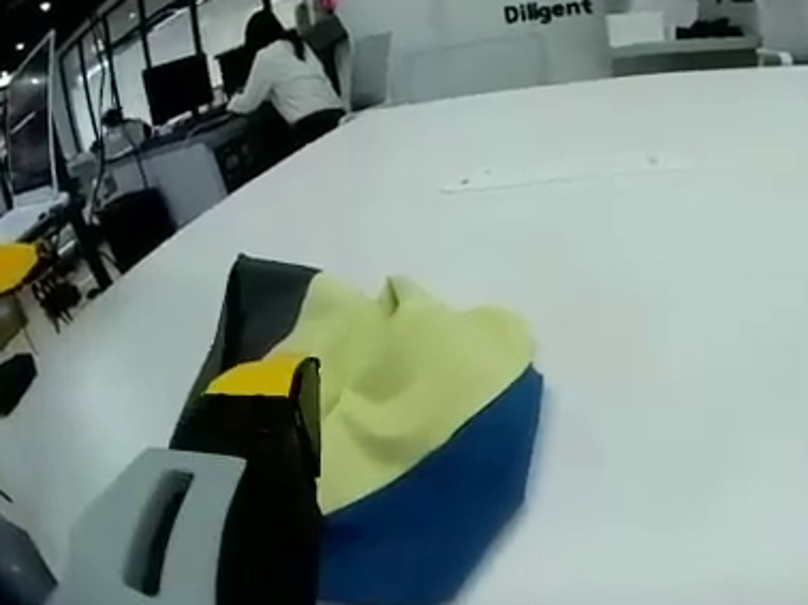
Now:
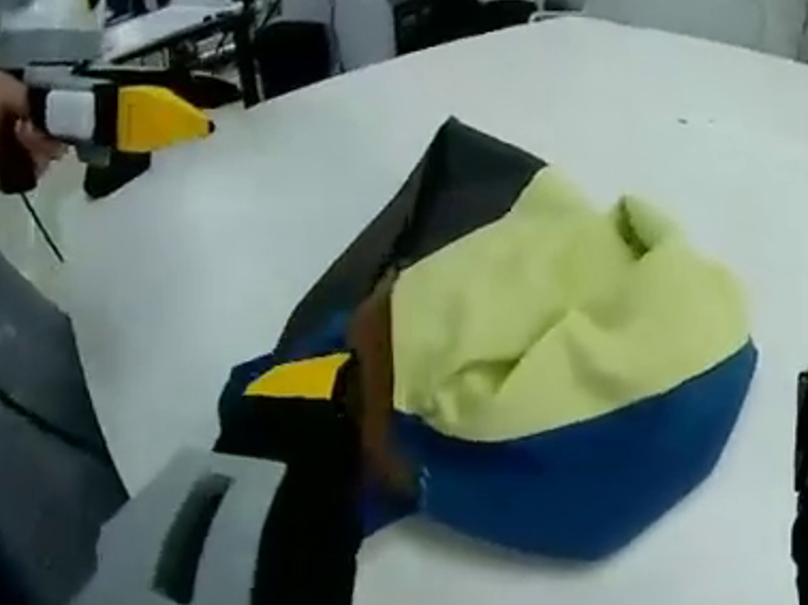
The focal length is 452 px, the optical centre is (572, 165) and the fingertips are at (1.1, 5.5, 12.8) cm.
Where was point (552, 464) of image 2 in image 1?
[369, 530]
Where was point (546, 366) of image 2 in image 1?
[337, 447]
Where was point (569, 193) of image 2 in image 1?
[341, 290]
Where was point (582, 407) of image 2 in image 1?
[376, 476]
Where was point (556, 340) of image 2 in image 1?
[337, 423]
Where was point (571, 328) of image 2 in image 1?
[346, 408]
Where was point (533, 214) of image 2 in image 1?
[313, 320]
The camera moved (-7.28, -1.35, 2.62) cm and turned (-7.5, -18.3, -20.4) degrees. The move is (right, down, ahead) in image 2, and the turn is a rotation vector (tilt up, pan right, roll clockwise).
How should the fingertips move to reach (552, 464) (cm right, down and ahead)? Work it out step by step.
In image 1: (369, 530)
Lens distortion: too large to triangulate
Depth by eye: about 13.9 cm
Right of the camera: about -0.7 cm
Down from the camera: about 10.9 cm
Offset = (right, down, depth) - fingertips = (-0.7, 10.9, 13.9) - (1.1, 5.5, 12.8) = (-1.8, 5.4, 1.1) cm
Between the fingers? no
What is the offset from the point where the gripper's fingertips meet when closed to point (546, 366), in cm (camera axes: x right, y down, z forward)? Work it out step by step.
In image 1: (337, 447)
Lens distortion: too large to triangulate
Depth by eye: about 16.8 cm
Right of the camera: about -1.0 cm
Down from the camera: about 8.0 cm
Offset = (right, down, depth) - fingertips = (-1.0, 8.0, 16.8) - (1.1, 5.5, 12.8) = (-2.1, 2.5, 4.0) cm
Between the fingers? no
